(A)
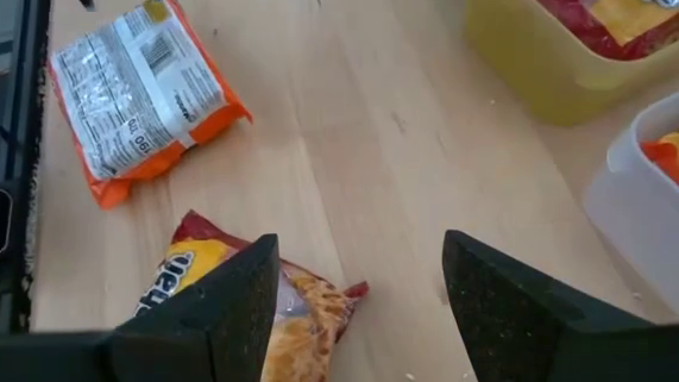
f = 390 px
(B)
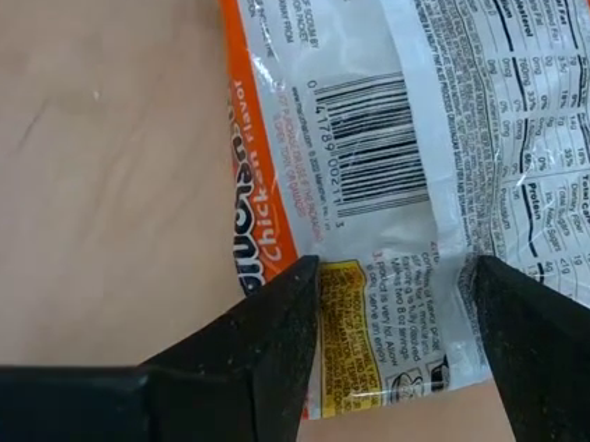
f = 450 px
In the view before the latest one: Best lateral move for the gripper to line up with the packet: left.
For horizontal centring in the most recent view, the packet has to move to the left.
